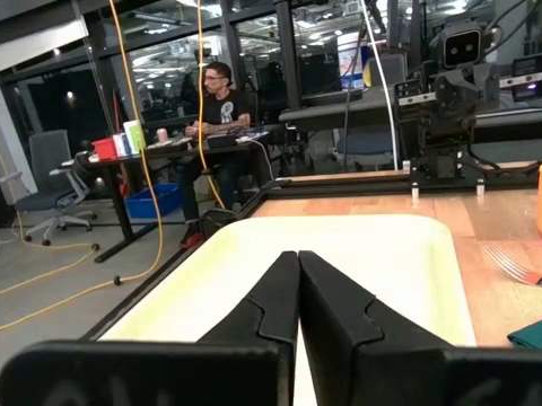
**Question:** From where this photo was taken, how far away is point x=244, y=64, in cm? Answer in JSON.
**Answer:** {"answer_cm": 326.7}

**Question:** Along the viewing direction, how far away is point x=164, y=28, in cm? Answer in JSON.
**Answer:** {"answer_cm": 337.9}

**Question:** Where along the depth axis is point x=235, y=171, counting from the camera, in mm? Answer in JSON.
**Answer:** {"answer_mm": 2191}

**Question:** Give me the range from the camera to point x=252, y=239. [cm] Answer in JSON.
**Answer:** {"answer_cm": 60.5}

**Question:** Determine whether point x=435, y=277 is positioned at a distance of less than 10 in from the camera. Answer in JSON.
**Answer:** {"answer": false}

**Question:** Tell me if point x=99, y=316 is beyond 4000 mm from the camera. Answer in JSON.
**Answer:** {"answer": false}

